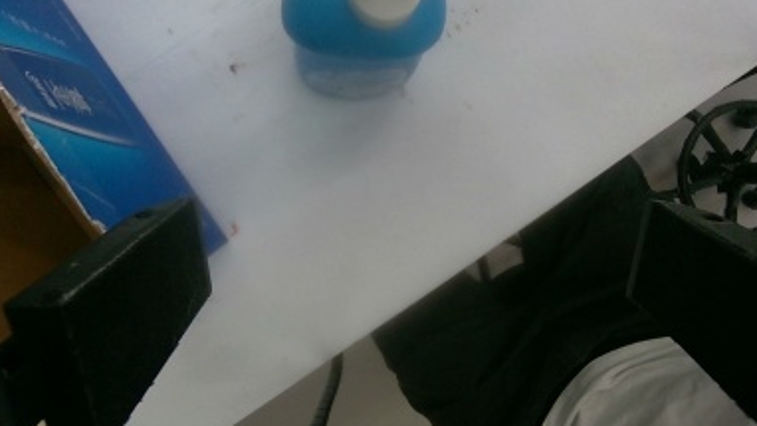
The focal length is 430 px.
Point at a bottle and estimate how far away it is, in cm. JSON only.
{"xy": [361, 2], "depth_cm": 18.4}
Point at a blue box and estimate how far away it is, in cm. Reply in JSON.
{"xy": [109, 171], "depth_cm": 24.5}
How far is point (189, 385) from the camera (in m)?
0.378
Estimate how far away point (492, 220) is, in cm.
39.5
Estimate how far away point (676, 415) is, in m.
0.418
